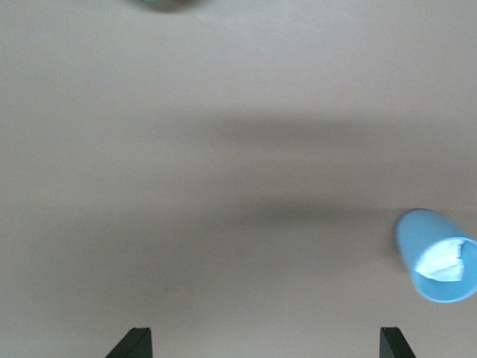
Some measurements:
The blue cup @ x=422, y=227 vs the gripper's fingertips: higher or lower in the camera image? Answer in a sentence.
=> In the camera image, the blue cup @ x=422, y=227 appears higher than the gripper's fingertips.
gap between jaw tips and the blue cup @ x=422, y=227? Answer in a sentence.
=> The straight-line distance between the gripper tips and the blue cup @ x=422, y=227 is 31.1 centimeters.
